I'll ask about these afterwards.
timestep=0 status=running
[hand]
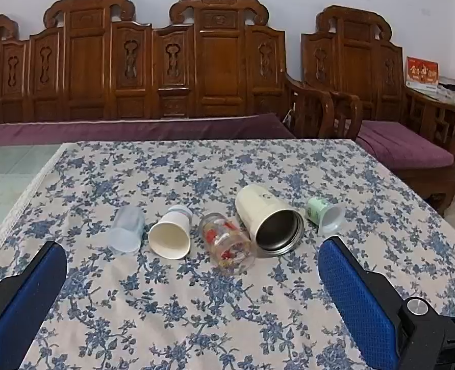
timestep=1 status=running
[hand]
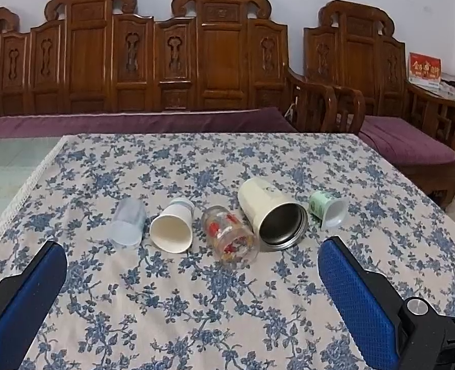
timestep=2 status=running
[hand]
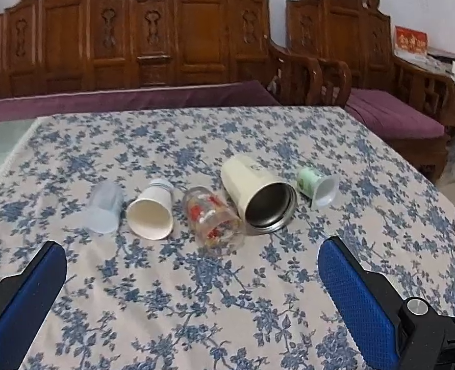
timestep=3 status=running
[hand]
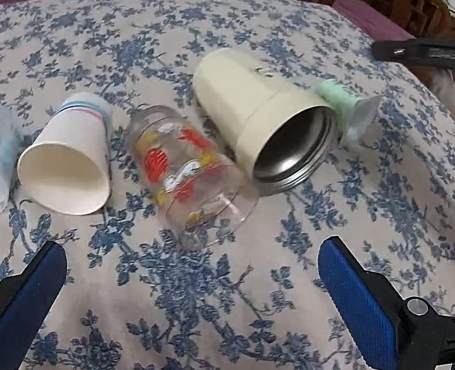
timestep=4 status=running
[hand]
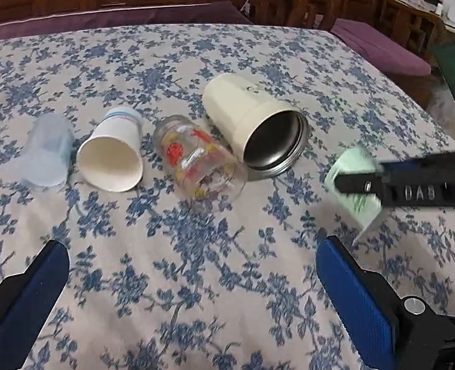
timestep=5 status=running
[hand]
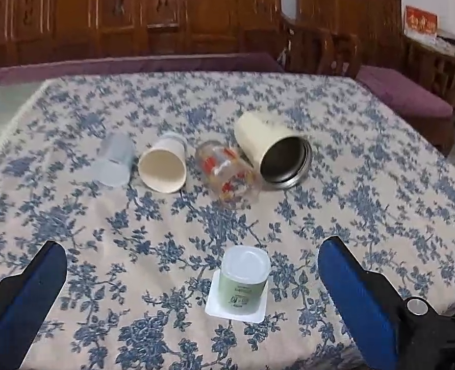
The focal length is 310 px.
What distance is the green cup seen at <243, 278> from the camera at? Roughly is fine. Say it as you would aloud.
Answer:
Two hundred eighty-six millimetres
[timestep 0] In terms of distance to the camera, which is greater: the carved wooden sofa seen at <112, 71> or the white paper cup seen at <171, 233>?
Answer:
The carved wooden sofa
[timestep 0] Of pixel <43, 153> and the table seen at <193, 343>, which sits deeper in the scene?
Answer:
Pixel <43, 153>
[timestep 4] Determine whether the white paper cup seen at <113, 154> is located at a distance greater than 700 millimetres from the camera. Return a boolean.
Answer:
False
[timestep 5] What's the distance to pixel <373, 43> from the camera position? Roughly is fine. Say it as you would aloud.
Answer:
One thousand five hundred fifty-eight millimetres
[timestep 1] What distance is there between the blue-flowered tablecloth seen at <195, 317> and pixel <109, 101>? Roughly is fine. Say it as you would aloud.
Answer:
One thousand four hundred eight millimetres
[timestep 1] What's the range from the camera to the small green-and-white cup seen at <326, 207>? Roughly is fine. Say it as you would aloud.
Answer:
Five hundred seventy-nine millimetres
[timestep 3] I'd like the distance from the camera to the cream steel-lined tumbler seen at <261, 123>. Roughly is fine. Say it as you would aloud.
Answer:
Two hundred thirty millimetres
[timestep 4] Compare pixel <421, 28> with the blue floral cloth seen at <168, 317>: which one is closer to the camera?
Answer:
The blue floral cloth seen at <168, 317>
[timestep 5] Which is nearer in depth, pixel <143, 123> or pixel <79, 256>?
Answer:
Pixel <79, 256>
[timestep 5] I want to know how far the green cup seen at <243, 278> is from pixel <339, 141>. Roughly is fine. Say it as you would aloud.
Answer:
Four hundred fifty-three millimetres
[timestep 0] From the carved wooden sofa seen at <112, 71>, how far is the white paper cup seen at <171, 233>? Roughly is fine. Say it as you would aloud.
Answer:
One thousand two hundred ninety-five millimetres
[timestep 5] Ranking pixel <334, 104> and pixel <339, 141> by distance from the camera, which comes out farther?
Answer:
Pixel <334, 104>
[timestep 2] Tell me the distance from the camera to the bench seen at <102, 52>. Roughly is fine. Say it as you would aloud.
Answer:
One thousand three hundred eighty millimetres
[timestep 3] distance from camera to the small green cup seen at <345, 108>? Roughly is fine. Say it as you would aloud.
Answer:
Three hundred twenty-seven millimetres
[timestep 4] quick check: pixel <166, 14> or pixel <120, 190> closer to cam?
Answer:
Pixel <120, 190>
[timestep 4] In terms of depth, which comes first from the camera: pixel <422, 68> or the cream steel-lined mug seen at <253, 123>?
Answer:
The cream steel-lined mug seen at <253, 123>
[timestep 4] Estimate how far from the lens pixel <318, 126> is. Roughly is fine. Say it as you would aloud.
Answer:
Four hundred seventy-nine millimetres
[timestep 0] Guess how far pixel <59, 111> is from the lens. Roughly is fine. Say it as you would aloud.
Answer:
One thousand five hundred sixteen millimetres
